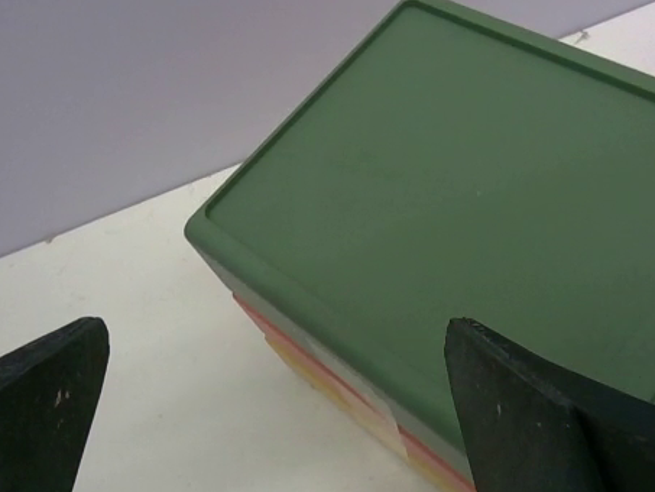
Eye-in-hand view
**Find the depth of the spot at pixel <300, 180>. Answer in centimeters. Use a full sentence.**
The spot at pixel <300, 180> appears at a camera distance of 26.5 cm.

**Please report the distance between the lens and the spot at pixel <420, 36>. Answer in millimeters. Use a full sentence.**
The spot at pixel <420, 36> sits 297 mm from the camera.

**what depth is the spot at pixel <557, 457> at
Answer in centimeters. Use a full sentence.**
The spot at pixel <557, 457> has a depth from the camera of 8.5 cm.

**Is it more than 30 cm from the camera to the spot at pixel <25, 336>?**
yes

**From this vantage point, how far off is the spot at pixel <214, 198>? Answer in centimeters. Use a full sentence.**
The camera sees the spot at pixel <214, 198> at a depth of 26.1 cm.

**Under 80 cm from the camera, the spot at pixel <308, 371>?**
yes

